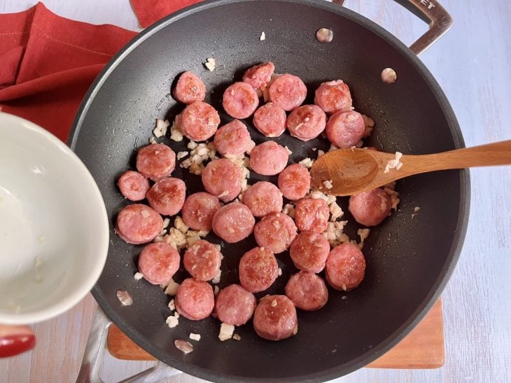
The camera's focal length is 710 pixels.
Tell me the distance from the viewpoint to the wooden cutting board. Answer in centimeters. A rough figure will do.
roughly 52 cm

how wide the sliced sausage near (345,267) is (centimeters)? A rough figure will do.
roughly 3 cm

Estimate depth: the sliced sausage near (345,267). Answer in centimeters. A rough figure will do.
roughly 52 cm

